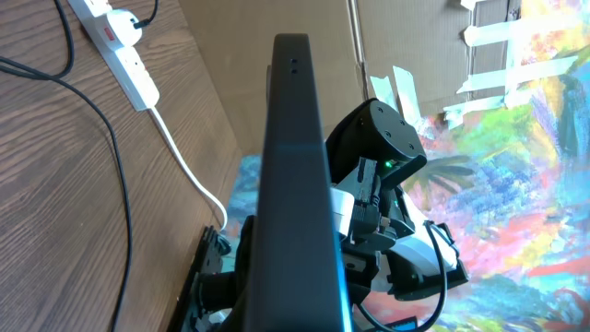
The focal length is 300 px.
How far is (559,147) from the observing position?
1.007 metres

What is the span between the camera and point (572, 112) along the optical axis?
94.2cm

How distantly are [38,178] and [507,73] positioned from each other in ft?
3.616

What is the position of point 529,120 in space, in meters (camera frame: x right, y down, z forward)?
(0.756, -0.150, 0.960)

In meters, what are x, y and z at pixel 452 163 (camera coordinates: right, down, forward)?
(0.551, -0.011, 1.052)

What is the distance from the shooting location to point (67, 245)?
343 mm

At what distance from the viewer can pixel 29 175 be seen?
12.53 inches

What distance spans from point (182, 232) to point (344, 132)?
0.445m

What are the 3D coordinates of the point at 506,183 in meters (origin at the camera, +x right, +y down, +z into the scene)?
(0.775, 0.064, 1.093)

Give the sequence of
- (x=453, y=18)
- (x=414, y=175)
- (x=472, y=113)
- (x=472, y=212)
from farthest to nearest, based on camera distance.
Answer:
(x=472, y=212) > (x=414, y=175) > (x=472, y=113) > (x=453, y=18)

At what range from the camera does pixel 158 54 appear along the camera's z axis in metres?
0.627

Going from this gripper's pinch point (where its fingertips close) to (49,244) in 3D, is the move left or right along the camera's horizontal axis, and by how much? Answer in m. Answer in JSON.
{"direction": "left", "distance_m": 0.267}

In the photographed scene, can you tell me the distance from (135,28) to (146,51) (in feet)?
0.436

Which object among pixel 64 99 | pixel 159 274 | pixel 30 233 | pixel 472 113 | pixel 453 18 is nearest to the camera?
pixel 30 233

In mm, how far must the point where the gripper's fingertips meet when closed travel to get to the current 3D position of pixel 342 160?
160

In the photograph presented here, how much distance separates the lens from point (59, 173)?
35.2 centimetres

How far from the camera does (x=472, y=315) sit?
152.0 cm

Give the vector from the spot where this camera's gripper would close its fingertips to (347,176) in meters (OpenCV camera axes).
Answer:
(0.042, -0.026, 0.147)

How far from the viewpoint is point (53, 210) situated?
336 millimetres

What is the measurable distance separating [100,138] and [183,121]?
0.259 meters

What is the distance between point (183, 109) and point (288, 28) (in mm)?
363

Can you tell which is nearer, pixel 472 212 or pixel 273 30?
pixel 273 30

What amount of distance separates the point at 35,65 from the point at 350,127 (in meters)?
0.380

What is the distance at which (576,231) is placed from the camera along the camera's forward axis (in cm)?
117.7

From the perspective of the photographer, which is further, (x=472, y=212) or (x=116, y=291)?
(x=472, y=212)

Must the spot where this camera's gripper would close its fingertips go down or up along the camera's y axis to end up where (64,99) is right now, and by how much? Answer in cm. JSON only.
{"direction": "up", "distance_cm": 12.0}
